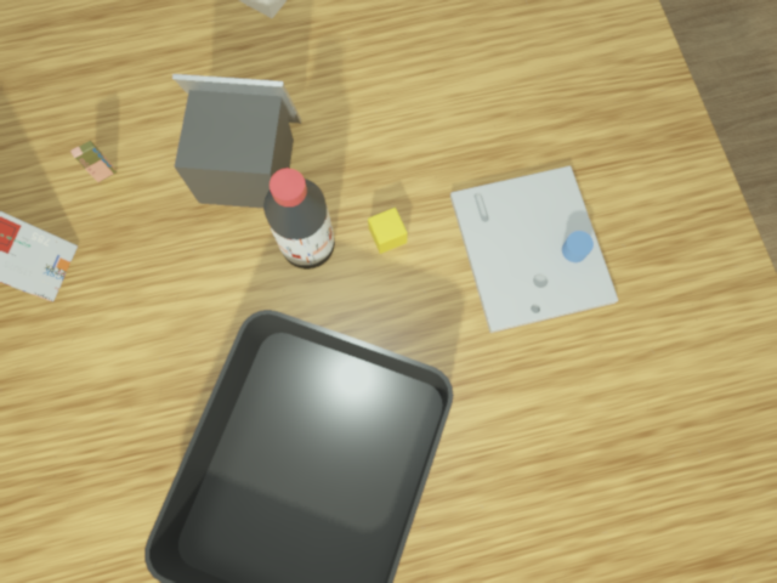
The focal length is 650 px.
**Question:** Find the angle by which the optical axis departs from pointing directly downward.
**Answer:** 17°

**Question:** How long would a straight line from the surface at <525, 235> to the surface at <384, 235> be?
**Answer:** 0.15 m

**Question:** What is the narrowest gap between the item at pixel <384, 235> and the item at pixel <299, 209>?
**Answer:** 0.04 m

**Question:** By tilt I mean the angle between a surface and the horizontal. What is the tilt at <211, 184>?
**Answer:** 90°

